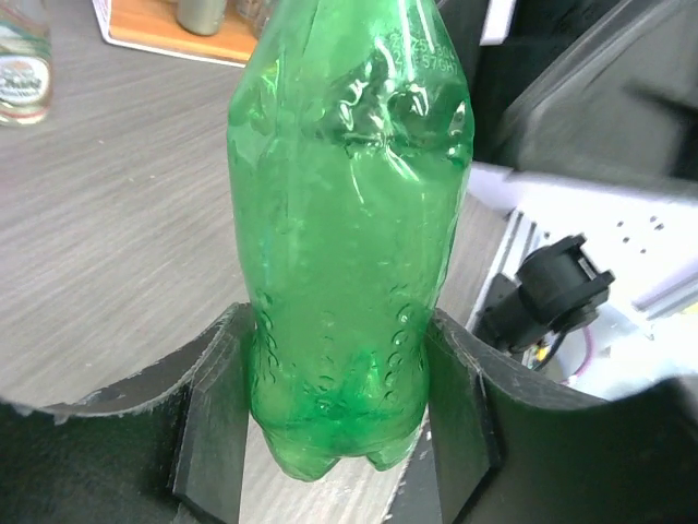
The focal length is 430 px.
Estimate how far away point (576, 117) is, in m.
0.085
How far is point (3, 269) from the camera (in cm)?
32.3
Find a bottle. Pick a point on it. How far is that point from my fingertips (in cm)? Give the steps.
Where the fingertips would meet: pixel (340, 316), depth ≈ 14.9 cm
Bottle: pixel (350, 115), depth ≈ 8.7 cm
Ahead = object depth − fingertip depth = 8.7 − 14.9 = -6.2 cm
Right of the fingertips ≈ 0.3 cm
Down from the fingertips ≈ -4.8 cm
Distance = √(ahead² + right² + down²) = √((-6.2)² + 0.3² + (-4.8)²) = 7.8 cm
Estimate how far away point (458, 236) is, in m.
0.638
